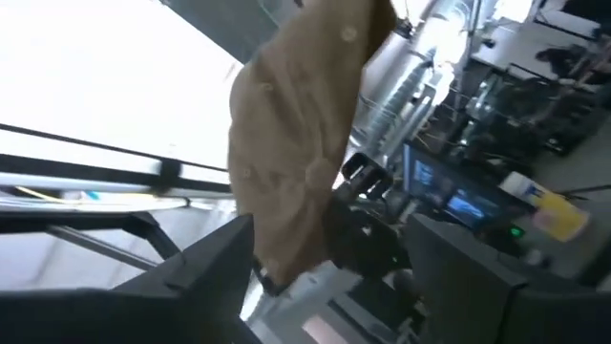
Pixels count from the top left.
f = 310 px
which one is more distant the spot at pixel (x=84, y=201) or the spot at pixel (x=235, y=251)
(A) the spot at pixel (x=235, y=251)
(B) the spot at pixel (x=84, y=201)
B
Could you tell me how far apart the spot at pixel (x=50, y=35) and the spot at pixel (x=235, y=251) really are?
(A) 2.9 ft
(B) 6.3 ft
B
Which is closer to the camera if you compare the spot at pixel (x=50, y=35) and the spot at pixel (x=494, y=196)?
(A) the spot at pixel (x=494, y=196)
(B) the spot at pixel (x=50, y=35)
A
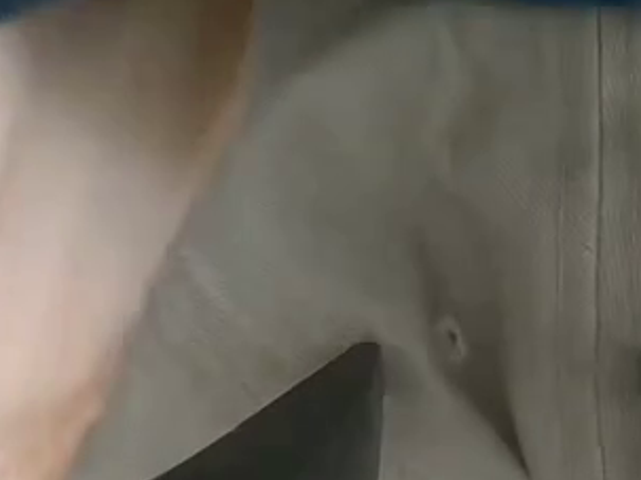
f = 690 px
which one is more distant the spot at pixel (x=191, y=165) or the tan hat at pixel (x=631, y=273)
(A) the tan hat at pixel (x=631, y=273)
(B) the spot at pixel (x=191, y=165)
B
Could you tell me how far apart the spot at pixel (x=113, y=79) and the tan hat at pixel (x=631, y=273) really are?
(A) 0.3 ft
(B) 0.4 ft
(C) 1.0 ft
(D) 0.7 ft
B
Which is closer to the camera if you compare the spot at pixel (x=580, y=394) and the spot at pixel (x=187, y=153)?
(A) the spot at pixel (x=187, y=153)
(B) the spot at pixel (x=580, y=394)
B
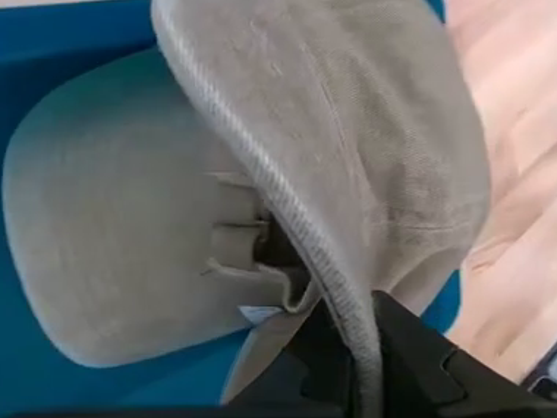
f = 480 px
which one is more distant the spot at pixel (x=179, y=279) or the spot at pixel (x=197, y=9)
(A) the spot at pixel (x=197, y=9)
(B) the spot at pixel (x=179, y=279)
B
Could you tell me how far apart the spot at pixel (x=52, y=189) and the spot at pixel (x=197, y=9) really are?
0.5 ft
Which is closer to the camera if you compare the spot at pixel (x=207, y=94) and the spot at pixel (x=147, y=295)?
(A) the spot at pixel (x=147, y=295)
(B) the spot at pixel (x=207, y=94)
B
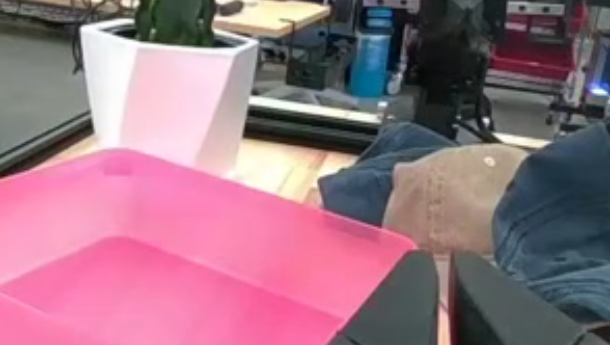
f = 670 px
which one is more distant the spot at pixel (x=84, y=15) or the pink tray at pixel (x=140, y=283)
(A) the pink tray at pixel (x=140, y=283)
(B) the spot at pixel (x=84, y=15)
B
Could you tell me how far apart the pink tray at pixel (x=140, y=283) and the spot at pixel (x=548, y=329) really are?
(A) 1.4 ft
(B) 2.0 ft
A
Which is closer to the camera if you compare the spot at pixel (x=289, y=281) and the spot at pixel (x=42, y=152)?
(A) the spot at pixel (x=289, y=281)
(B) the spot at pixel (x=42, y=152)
A
